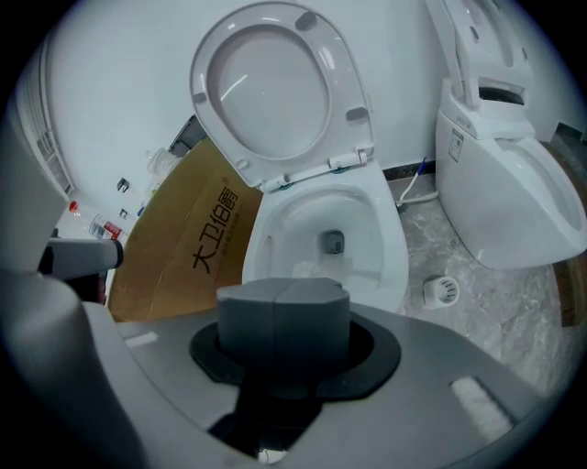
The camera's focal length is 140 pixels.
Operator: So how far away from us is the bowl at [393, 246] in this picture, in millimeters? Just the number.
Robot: 193
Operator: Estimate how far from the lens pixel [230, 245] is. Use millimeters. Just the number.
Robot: 501
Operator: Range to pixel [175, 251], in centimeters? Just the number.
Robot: 32.9
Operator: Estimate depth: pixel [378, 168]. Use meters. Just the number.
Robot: 0.278
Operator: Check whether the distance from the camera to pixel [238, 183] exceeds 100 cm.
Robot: nope
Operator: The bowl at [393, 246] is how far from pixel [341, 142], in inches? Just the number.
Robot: 9.3
